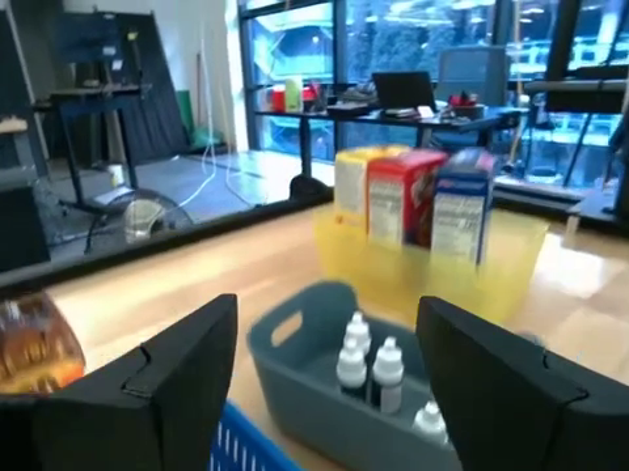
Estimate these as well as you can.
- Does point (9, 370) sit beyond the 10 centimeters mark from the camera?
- Yes
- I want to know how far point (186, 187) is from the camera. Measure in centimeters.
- About 373.2 centimeters
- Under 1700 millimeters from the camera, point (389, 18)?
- No
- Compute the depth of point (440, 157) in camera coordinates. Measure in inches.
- About 15.6 inches
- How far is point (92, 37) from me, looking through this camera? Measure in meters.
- About 2.900 meters
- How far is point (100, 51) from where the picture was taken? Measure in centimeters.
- About 295.1 centimeters
